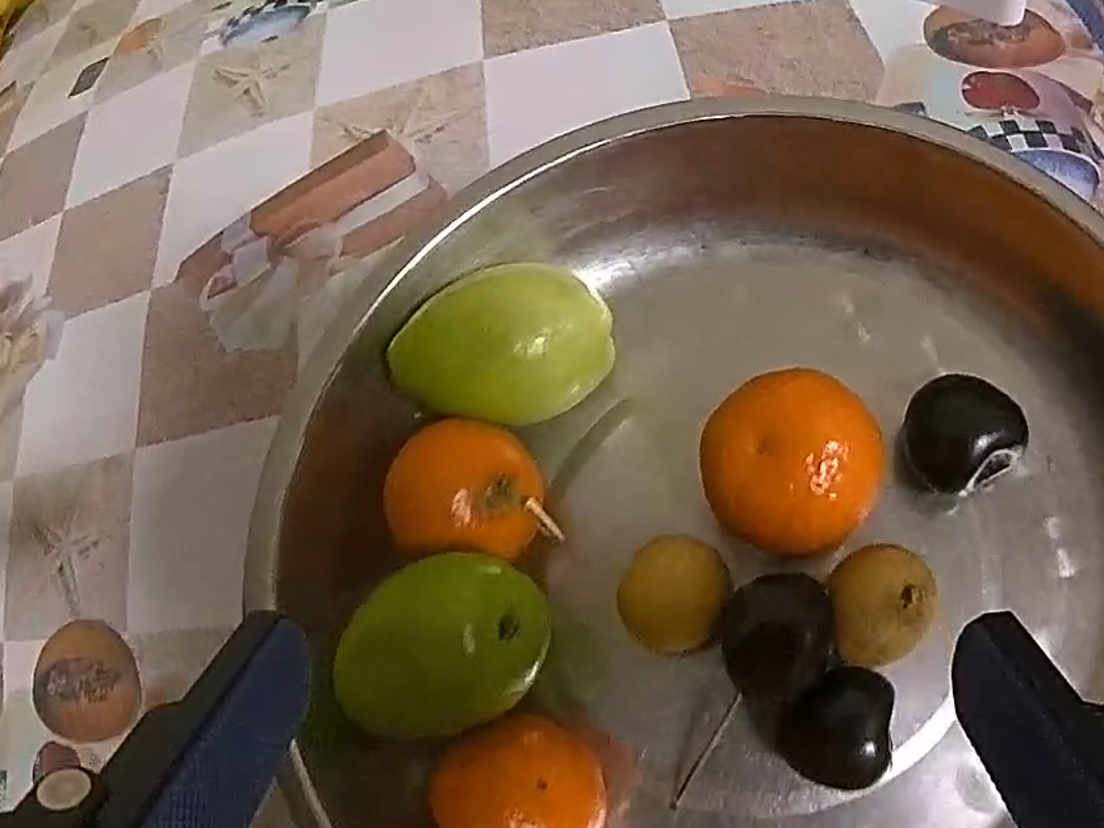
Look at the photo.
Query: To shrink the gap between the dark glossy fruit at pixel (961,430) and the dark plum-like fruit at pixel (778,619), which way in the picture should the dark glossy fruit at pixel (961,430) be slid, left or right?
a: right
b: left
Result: b
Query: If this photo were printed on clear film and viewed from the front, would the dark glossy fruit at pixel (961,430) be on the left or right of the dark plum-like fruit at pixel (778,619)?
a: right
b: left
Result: a
